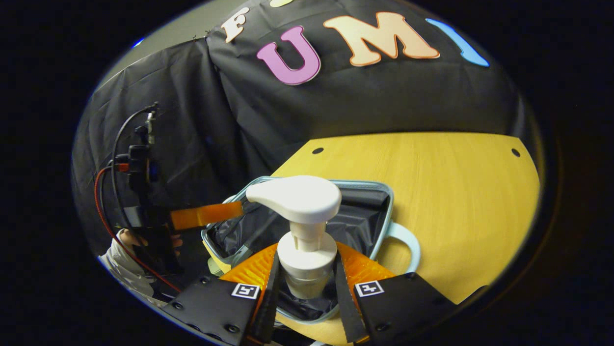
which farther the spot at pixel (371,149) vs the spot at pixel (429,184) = The spot at pixel (371,149)
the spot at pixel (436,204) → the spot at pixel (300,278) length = 35.1 cm
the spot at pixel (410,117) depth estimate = 48.7 cm
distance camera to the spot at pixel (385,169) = 45.1 cm
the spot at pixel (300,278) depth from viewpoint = 10.1 cm
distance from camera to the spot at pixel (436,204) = 26.8 cm
